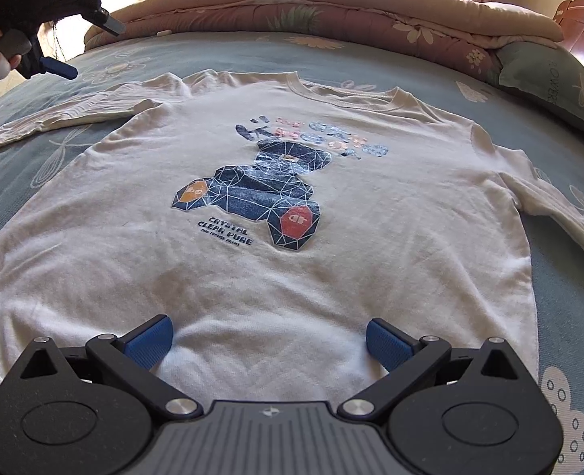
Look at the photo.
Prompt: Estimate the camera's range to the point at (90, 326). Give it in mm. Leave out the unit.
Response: 131

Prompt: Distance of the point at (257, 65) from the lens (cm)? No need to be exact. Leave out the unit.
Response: 46

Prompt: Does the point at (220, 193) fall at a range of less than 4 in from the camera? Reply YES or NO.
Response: NO.

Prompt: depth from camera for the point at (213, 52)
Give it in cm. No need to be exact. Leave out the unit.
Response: 54

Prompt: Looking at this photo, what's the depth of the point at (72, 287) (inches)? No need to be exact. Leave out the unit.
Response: 6

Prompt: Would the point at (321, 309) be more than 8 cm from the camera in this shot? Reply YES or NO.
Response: YES.

